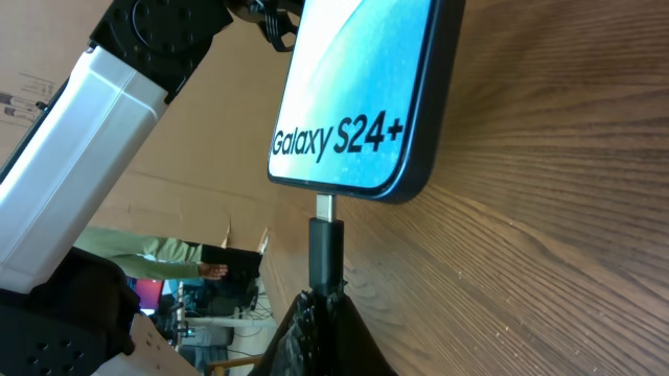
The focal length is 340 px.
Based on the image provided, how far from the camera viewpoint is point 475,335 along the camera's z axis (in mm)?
304

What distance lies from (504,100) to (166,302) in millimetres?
2455

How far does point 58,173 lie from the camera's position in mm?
221

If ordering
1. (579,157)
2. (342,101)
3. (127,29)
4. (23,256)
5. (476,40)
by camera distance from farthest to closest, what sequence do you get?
(476,40), (579,157), (23,256), (127,29), (342,101)

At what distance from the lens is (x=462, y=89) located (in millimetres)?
385

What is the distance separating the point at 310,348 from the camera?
0.063 metres

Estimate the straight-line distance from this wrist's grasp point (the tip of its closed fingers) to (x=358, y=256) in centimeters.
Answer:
41.8

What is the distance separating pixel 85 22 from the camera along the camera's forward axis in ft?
2.087

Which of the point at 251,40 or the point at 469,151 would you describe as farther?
the point at 251,40

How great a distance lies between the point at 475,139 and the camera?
13.89 inches

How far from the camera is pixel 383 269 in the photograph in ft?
1.454

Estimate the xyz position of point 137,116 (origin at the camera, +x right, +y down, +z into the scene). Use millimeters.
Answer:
(-129, -47, 225)

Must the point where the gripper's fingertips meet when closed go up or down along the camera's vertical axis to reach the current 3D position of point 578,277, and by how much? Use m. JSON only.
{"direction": "down", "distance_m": 0.030}

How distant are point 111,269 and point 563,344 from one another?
382 millimetres

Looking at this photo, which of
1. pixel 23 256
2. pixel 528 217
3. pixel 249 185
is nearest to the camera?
pixel 23 256

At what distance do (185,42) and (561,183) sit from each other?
292 mm

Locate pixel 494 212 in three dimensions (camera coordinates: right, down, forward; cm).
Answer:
(15.1, 2.4, 31.3)

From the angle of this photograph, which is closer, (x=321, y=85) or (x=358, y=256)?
(x=321, y=85)

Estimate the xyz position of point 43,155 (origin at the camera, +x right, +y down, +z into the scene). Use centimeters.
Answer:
(-18.4, -2.0, 21.5)

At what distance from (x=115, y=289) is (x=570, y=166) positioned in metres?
0.397

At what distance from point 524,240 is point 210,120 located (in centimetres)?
69.1

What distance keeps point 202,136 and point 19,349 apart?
598mm

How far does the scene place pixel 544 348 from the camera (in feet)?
0.823

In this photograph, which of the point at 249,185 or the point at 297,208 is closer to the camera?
the point at 297,208

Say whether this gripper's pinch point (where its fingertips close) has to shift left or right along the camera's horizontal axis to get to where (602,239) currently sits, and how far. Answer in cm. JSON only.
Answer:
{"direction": "right", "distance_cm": 18.8}

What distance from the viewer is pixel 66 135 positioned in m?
0.215

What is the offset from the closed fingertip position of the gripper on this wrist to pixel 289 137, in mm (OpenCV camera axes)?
(-14, -51, 15)
